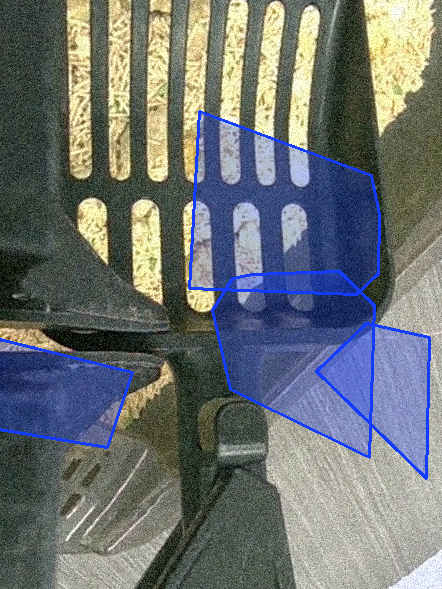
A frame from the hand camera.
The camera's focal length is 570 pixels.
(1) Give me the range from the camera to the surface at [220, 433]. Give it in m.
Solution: 0.127
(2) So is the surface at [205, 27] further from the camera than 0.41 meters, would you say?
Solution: No.
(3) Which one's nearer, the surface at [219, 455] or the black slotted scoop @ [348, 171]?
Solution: surface at [219, 455]
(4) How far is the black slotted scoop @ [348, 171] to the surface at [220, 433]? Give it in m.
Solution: 0.090
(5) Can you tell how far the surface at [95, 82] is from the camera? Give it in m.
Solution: 0.165
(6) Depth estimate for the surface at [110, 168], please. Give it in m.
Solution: 0.169
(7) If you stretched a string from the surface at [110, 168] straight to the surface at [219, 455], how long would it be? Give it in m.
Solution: 0.090
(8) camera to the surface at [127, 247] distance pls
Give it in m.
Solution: 0.160
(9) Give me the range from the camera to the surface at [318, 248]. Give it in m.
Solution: 0.174
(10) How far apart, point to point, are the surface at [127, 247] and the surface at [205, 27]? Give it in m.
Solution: 0.075
